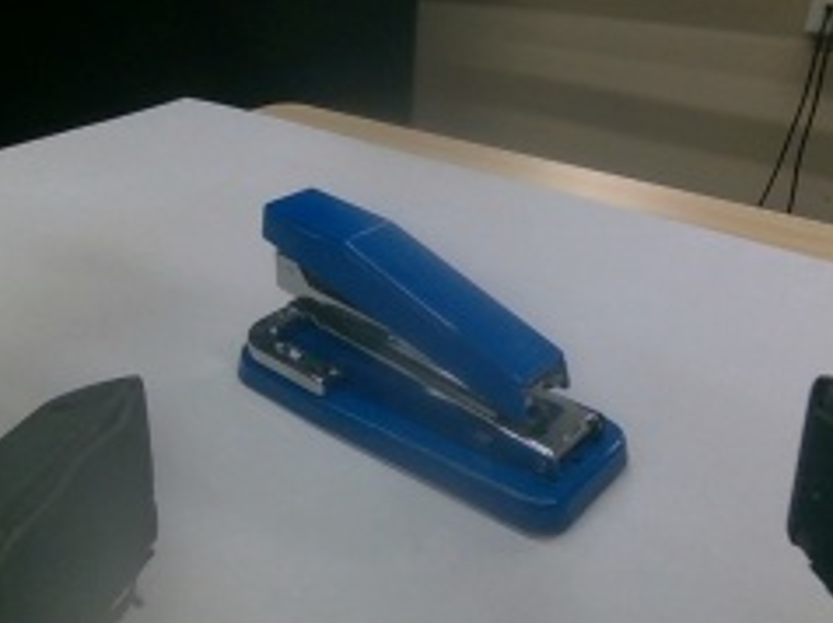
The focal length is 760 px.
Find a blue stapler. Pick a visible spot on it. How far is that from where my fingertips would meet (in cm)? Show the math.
Where the fingertips would meet: at (461, 407), depth ≈ 11.2 cm
Blue stapler: at (393, 355), depth ≈ 23.9 cm
Forward = object depth - fingertip depth = 23.9 - 11.2 = 12.7 cm
Right of the fingertips ≈ -1.1 cm
Down from the fingertips ≈ -0.9 cm
Straight-line distance = √(forward² + right² + down²) = √(12.7² + (-1.1)² + (-0.9)²) = 12.8 cm
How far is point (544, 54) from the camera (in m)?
1.464
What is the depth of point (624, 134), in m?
1.439
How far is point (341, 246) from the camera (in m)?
0.235
